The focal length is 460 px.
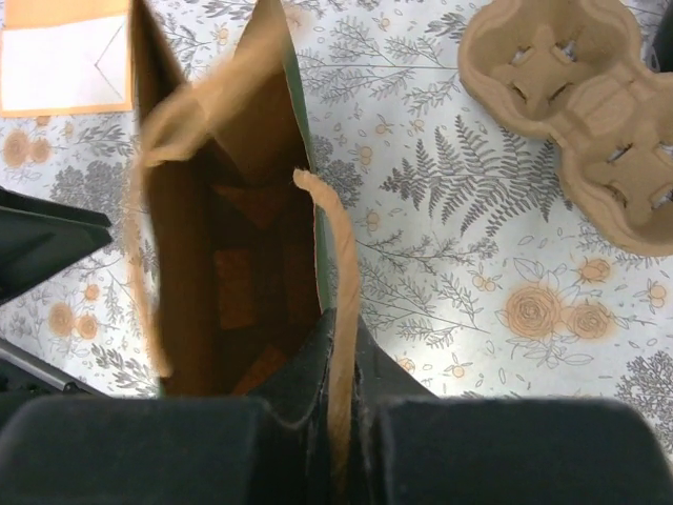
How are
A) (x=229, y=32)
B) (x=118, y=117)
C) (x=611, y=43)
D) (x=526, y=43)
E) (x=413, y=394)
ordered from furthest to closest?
(x=118, y=117) > (x=229, y=32) > (x=526, y=43) > (x=611, y=43) > (x=413, y=394)

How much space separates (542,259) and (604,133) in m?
0.10

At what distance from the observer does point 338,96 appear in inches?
16.62

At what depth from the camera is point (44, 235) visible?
0.30 meters

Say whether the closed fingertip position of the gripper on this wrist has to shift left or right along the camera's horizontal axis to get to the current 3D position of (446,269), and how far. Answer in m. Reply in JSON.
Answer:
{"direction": "right", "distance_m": 0.091}

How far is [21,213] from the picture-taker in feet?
0.95

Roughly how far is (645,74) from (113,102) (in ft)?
1.65

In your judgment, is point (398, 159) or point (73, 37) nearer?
point (398, 159)

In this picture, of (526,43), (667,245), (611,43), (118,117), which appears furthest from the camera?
(118,117)

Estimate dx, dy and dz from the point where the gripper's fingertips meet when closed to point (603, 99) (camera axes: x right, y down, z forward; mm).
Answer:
(176, -122, 149)

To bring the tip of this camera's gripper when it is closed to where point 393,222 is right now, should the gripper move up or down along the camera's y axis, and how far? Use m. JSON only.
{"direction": "up", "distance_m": 0.046}

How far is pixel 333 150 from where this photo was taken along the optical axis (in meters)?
0.42

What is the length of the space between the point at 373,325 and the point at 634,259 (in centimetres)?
21.1

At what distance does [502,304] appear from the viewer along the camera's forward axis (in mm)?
368

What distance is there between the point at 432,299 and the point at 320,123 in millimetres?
192

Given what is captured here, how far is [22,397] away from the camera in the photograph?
50.2 cm

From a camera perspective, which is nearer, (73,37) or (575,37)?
(575,37)

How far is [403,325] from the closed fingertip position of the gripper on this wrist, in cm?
25.5

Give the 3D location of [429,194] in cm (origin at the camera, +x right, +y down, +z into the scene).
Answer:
(8.0, -5.0, 39.1)

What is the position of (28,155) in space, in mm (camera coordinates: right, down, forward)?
(-373, -118, 554)

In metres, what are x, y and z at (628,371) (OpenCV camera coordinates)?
(0.220, 0.090, 0.335)

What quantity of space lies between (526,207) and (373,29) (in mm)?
210

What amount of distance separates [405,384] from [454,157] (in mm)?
330

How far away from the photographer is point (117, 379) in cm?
49.7

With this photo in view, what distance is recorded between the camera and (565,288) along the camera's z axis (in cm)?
35.2

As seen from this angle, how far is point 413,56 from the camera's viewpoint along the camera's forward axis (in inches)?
15.73
